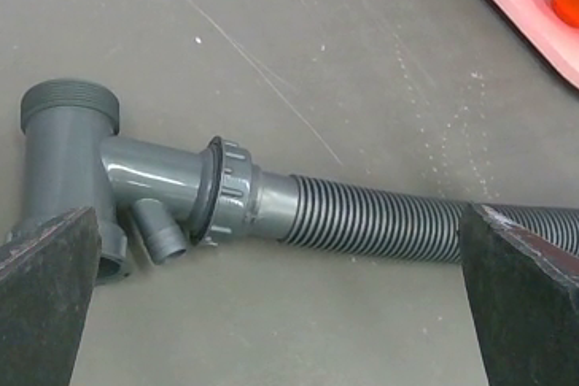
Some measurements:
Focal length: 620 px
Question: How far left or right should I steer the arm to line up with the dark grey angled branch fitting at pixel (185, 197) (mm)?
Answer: left by 53

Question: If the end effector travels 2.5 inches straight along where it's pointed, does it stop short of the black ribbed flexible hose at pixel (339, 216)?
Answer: yes

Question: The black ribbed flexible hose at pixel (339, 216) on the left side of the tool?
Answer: no

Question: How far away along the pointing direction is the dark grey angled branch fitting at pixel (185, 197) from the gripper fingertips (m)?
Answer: 0.126

